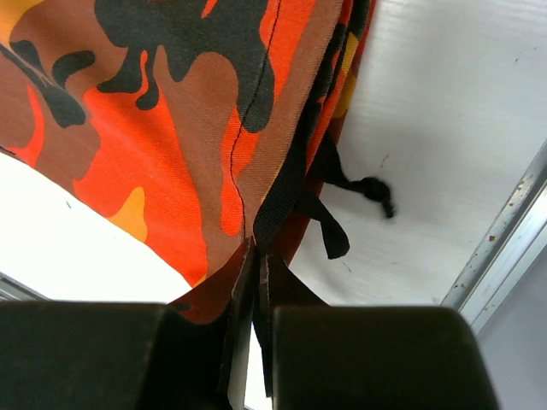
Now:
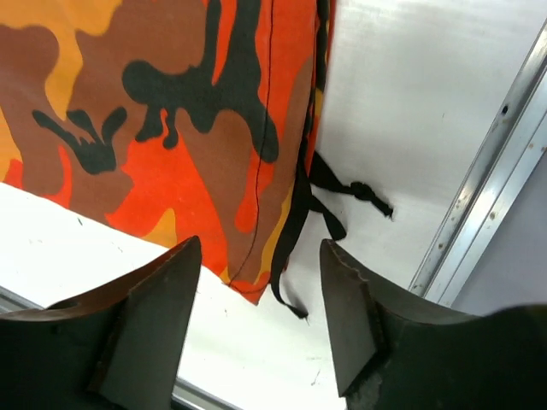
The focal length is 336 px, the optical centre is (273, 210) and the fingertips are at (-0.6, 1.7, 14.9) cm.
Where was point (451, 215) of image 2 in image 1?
[510, 201]
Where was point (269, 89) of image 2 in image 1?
[276, 21]
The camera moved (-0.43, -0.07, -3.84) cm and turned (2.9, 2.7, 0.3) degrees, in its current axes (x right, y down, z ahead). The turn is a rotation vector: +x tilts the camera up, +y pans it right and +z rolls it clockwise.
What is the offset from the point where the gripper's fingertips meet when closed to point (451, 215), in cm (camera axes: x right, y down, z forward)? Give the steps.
Same point in image 1: (510, 201)
Lens distortion: small
With the camera's turn undone = (510, 201) rotated by (-2.9, -2.7, -0.3) degrees = (487, 217)
Shift in x = 487 - 451 = 36 px
Pixels from centre = 487 - 273 = 214 px
Depth = (focal length · move right - pixels from centre · move ahead) / shift = (336 · (-0.43) - 214 · (-3.84)) / 36 = (-144.48 - (-821.76)) / 36 = 677.28 / 36 = 18.8 cm
Right of the camera = (x - centre x) · depth / focal length = (451 - 273) · 18.8 / 336 = 10.0 cm
Down from the camera = (y - centre y) · depth / focal length = (215 - 210) · 18.8 / 336 = 0.3 cm
From the fingertips = (right, down, depth) - fingertips = (10.0, 0.3, 18.8) - (-0.6, 1.7, 14.9) = (10.6, -1.4, 3.9) cm
Would the fingertips close on that exact spot? no
